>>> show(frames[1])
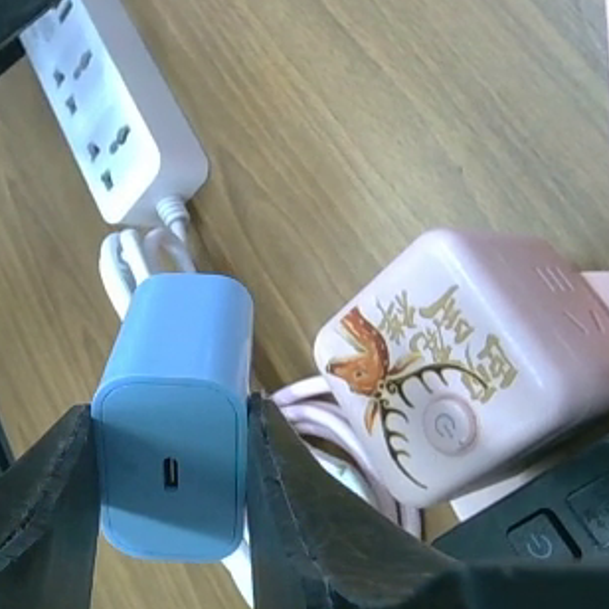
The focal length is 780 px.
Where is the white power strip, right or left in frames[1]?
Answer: left
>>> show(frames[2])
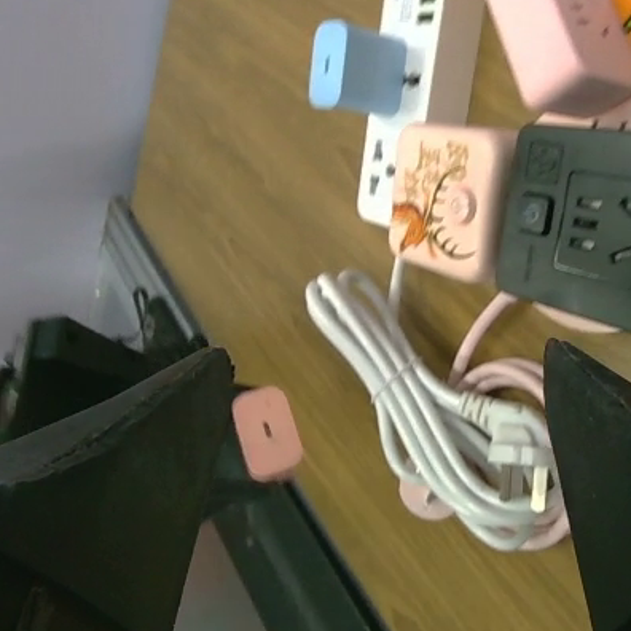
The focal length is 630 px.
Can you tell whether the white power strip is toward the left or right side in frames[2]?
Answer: right
